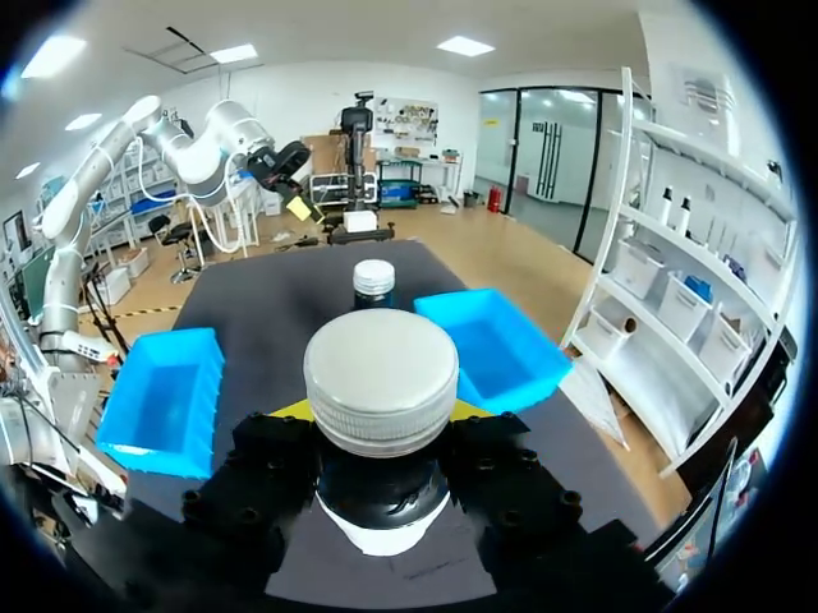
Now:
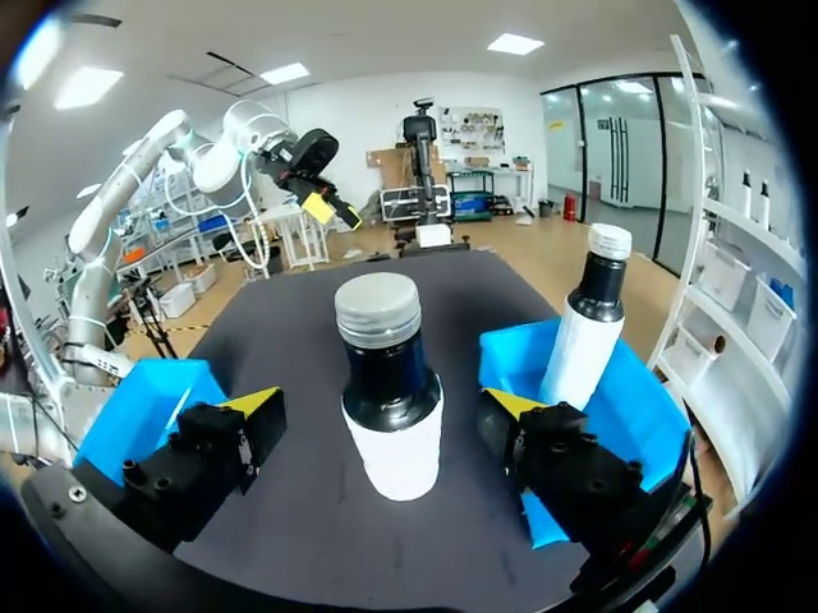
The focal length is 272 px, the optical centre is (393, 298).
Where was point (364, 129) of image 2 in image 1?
[302, 115]
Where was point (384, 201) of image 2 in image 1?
[313, 185]
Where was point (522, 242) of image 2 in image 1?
[446, 230]
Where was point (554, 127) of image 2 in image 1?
[488, 124]
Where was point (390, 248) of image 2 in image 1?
[318, 232]
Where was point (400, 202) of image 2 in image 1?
[329, 187]
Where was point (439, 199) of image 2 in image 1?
[367, 187]
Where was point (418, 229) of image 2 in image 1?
[346, 214]
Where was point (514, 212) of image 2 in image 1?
[439, 201]
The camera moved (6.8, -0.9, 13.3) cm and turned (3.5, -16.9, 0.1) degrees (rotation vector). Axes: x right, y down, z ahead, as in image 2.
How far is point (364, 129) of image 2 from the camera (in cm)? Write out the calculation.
Match in image 1: (302, 115)
Lens distortion: too large to triangulate
Depth ≈ 349.0 cm
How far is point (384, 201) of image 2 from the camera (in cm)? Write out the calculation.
Match in image 1: (313, 185)
Lens distortion: too large to triangulate
Depth ≈ 341.9 cm
